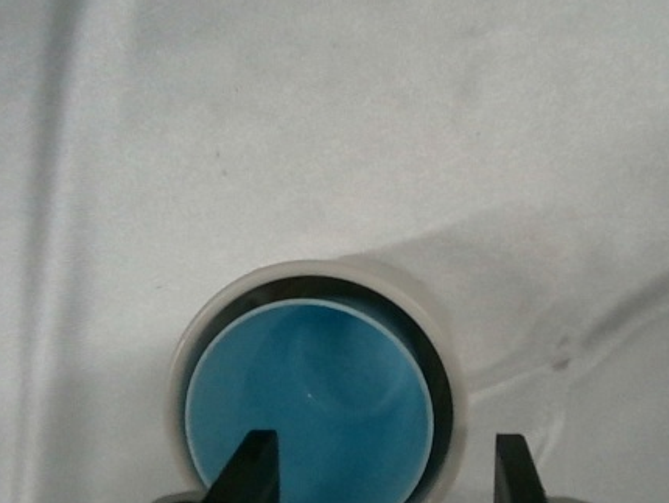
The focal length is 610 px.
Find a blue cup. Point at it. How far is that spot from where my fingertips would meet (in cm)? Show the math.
Where the fingertips would meet: at (385, 478), depth: about 16.4 cm
Blue cup: at (322, 352), depth: about 26.3 cm
Ahead = object depth - fingertip depth = 26.3 - 16.4 = 9.9 cm
Right of the fingertips: about -3.3 cm
Down from the fingertips: about -1.7 cm
Straight-line distance = sqrt(ahead^2 + right^2 + down^2) = sqrt(9.9^2 + (-3.3)^2 + (-1.7)^2) = 10.6 cm
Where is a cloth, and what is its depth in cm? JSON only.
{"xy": [607, 102], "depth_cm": 25.8}
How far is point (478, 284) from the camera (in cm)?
26.5
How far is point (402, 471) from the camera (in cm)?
19.2
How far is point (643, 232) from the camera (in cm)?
26.0
